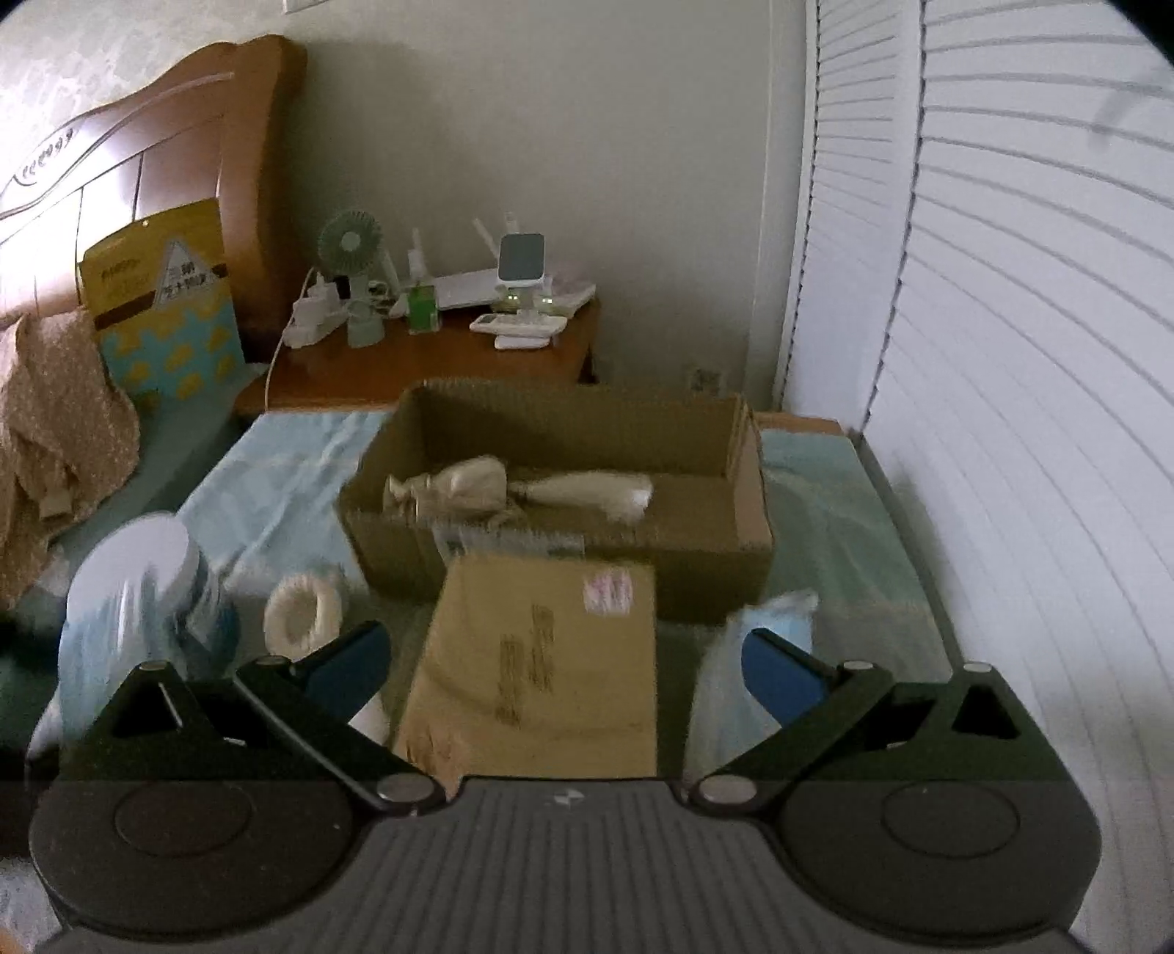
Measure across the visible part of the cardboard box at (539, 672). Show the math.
Physical size ≈ 9.2 cm
Edge pixels: (415, 672), (655, 672)
Apparent size = 655 − 415 = 240 px
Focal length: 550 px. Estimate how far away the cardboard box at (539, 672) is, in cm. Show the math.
Depth = focal length × physical size / apparent size = 550 × 9.2 / 240 = 21.1 cm
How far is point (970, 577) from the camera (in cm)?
26.0
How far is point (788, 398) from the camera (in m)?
0.850
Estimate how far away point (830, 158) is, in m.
0.563
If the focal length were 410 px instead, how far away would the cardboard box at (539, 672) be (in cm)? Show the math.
Depth = focal length × physical size / apparent size = 410 × 9.2 / 240 = 15.7 cm
